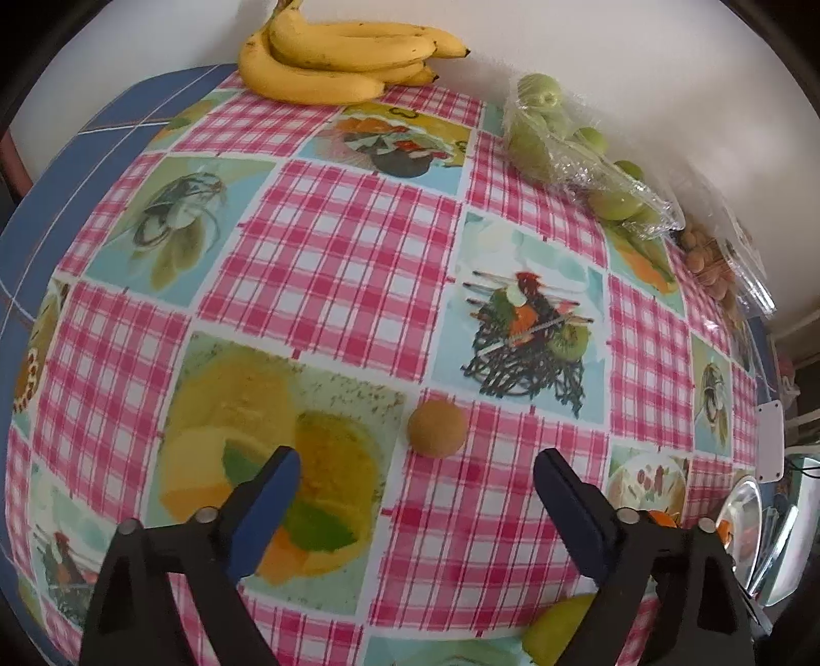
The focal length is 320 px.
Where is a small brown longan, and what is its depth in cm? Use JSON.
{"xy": [436, 426], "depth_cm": 12.8}
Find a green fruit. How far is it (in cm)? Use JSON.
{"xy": [570, 343], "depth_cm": 18.0}
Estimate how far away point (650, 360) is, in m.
0.196
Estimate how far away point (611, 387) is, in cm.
18.0
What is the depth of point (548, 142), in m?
0.169
